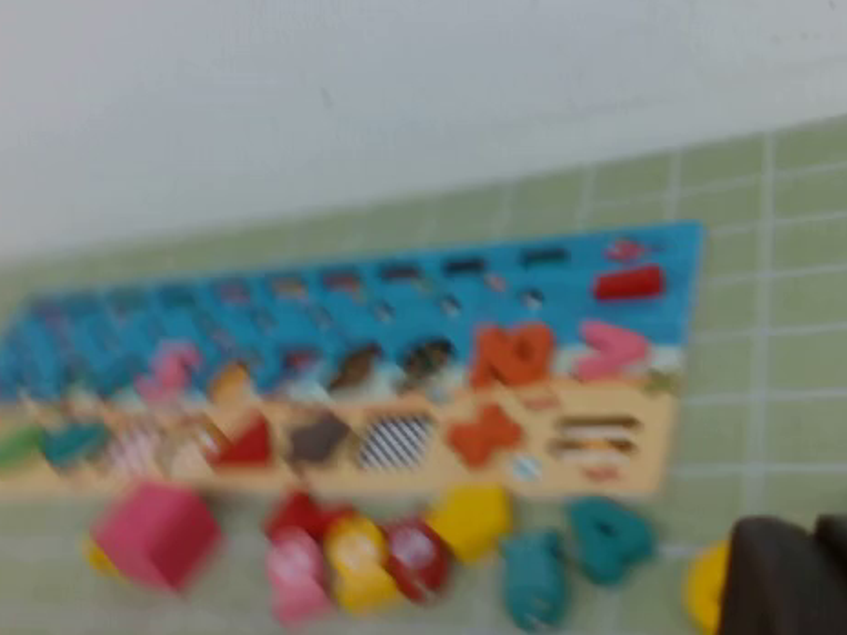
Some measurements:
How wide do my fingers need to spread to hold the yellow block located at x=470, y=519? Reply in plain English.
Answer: It's about 3.0cm across.
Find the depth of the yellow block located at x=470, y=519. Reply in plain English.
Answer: 41.9cm, roughly.
